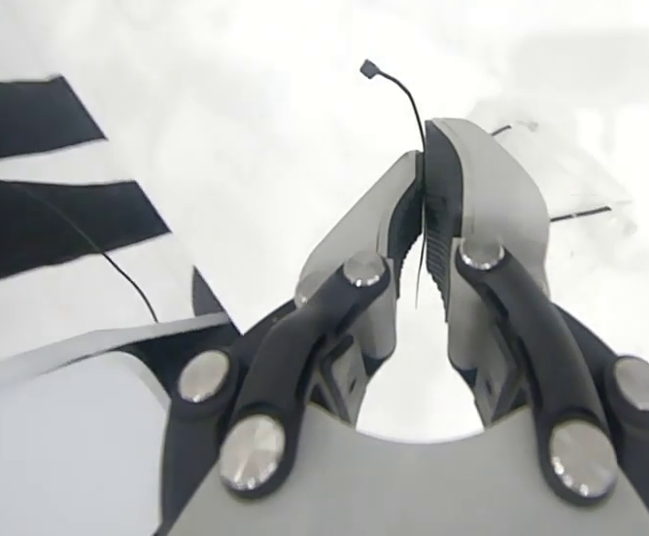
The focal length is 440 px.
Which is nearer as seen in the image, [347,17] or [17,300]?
[347,17]

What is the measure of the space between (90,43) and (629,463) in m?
0.51

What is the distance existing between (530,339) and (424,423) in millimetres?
275

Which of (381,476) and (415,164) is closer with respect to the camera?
(381,476)

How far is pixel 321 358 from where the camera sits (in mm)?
81

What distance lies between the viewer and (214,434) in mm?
78

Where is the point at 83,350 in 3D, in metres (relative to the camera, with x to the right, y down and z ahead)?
(-0.217, 0.064, 0.507)

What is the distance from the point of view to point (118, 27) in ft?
1.29

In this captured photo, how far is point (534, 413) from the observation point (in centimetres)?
6.6

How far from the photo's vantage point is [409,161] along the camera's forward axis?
11.1 cm

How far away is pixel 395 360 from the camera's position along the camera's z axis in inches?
12.81

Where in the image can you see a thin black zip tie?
(368, 70)

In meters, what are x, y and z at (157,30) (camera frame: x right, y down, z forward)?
(-0.141, -0.201, 0.364)

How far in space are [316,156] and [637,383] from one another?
0.870 ft

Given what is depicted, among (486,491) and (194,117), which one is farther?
(194,117)

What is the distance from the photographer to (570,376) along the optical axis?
2.61 inches

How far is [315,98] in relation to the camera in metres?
0.29

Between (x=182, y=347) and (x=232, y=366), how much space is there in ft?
1.85
